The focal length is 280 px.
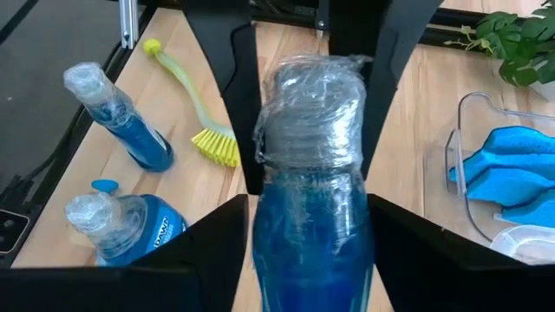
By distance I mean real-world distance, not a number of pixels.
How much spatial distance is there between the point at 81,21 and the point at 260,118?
0.627 m

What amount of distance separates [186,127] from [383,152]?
288 mm

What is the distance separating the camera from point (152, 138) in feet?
1.065

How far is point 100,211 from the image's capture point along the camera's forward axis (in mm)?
194

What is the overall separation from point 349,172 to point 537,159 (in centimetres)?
35.0

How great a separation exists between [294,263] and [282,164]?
2.7 centimetres

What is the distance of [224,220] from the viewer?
81 mm

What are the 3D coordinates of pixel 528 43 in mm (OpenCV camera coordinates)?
(341, -156, 387)

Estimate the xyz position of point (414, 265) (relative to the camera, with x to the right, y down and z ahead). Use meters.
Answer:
(0.034, 0.028, 0.072)

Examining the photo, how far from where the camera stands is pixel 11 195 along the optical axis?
0.326 meters

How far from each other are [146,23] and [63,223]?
359 mm

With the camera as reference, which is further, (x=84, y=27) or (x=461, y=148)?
(x=84, y=27)

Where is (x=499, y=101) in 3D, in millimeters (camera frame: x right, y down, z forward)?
(340, -85, 435)

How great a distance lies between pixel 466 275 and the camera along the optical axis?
0.054 metres

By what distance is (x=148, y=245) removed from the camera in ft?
0.847

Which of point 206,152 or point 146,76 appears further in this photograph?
point 146,76

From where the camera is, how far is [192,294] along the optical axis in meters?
0.056

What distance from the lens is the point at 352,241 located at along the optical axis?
79mm

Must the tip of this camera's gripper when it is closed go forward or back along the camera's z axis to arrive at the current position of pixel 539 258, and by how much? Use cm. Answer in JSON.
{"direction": "forward", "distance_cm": 9.6}

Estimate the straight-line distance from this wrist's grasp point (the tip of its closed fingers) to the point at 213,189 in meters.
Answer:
0.283

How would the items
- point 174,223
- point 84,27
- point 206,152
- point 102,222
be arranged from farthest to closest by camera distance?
1. point 84,27
2. point 206,152
3. point 174,223
4. point 102,222

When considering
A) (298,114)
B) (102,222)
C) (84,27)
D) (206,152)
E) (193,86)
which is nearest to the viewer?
(298,114)

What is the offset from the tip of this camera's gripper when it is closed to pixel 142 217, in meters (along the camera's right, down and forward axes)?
(-0.131, 0.034, 0.130)

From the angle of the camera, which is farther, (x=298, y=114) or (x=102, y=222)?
(x=102, y=222)

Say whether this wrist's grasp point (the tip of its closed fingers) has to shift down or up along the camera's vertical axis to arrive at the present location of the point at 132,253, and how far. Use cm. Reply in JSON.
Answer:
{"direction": "down", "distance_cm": 6.6}

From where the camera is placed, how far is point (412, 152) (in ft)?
1.303

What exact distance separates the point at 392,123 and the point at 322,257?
381 mm
